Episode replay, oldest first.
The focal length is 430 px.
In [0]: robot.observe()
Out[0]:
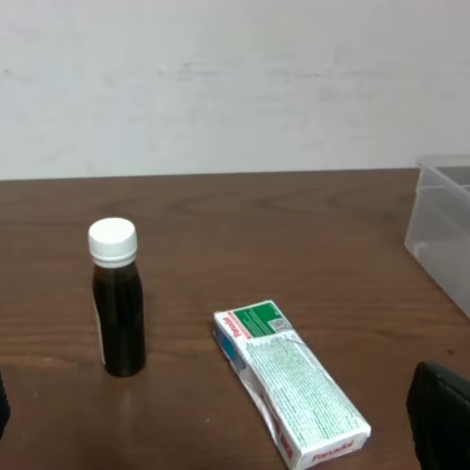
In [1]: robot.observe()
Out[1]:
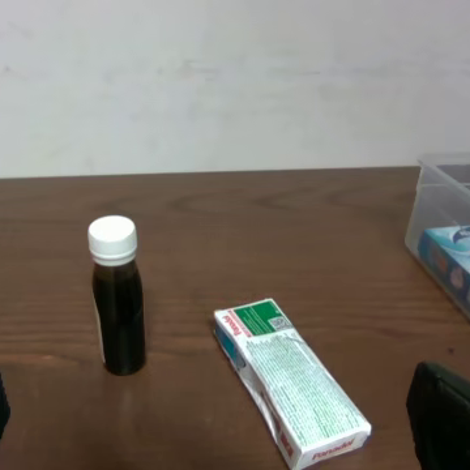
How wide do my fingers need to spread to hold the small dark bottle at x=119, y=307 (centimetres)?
3.0
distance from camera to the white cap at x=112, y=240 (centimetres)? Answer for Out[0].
25.5
